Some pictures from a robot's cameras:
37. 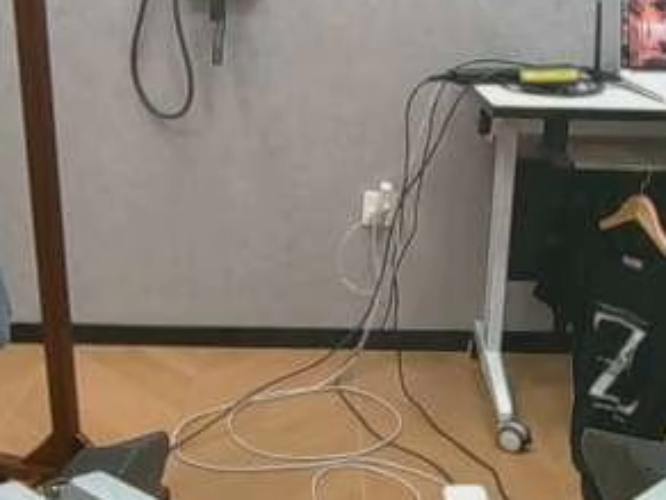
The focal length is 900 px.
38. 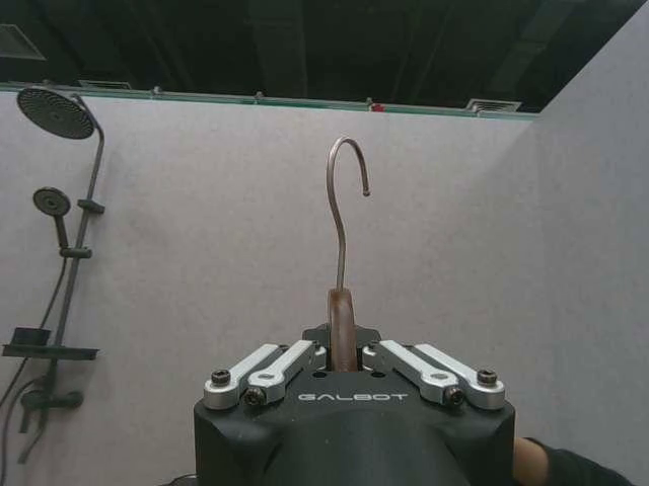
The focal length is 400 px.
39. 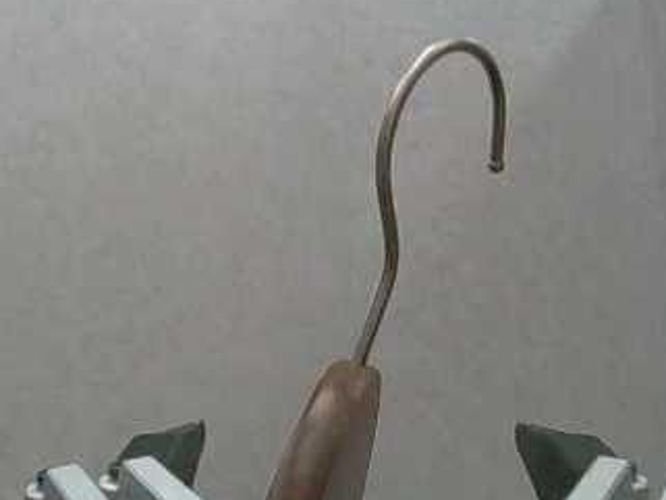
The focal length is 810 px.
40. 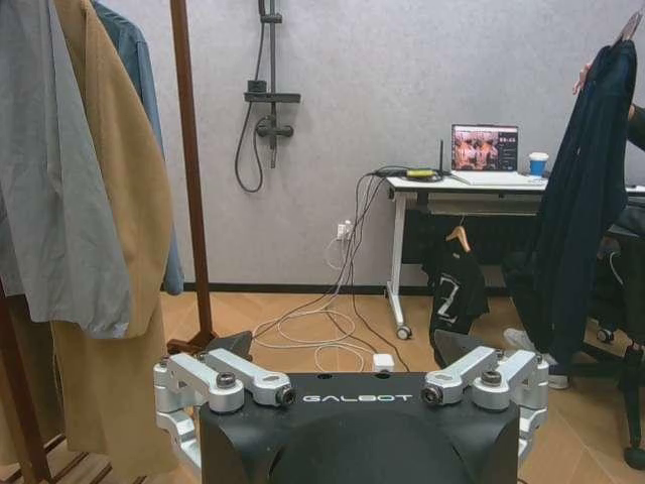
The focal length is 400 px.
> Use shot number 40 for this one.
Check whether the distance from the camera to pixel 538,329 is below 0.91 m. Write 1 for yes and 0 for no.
0
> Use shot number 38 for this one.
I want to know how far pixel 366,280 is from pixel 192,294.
My estimate is 0.67 m.
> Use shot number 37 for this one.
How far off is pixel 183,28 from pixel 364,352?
approx 0.95 m
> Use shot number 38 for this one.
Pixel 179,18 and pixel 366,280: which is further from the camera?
Pixel 179,18 is the more distant one.
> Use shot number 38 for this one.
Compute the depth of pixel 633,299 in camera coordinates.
Estimated at 1.12 m.
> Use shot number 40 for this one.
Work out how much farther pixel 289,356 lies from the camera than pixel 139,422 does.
Pixel 289,356 is farther by 0.86 m.
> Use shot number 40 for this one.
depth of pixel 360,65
It's 2.02 m away.
